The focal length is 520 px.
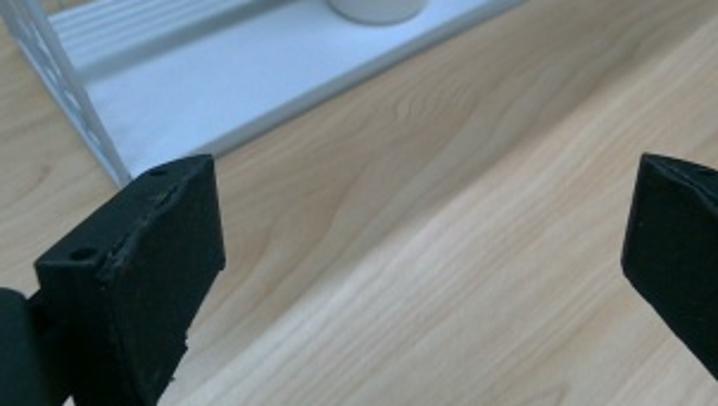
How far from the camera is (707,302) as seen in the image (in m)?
0.078

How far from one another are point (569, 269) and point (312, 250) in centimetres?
11.4

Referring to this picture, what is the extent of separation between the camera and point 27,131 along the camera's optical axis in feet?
0.900

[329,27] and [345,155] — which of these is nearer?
[345,155]

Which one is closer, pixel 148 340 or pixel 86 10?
pixel 148 340

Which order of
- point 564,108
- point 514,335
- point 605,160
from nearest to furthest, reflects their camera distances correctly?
point 514,335
point 605,160
point 564,108

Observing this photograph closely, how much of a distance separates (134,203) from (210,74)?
0.697ft

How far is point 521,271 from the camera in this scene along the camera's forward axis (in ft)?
0.732

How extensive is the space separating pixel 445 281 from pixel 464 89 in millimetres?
129

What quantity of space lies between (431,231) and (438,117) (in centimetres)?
7.7

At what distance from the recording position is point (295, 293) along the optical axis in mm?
217

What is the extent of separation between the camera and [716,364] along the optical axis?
76 millimetres

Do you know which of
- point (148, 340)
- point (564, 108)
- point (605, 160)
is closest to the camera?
point (148, 340)

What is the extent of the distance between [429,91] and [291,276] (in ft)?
0.458

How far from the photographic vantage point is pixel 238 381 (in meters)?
0.196

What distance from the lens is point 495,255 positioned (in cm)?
22.8

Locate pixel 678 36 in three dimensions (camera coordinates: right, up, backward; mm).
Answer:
(216, 113, -333)

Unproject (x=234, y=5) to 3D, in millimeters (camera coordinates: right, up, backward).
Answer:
(-76, 122, -321)

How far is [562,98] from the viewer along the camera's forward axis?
11.55 inches

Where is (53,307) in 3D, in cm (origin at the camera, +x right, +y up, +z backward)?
(-4.0, -1.4, -7.0)

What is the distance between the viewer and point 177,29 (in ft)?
1.001

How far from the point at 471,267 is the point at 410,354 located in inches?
1.92

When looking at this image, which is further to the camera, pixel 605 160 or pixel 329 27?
pixel 329 27
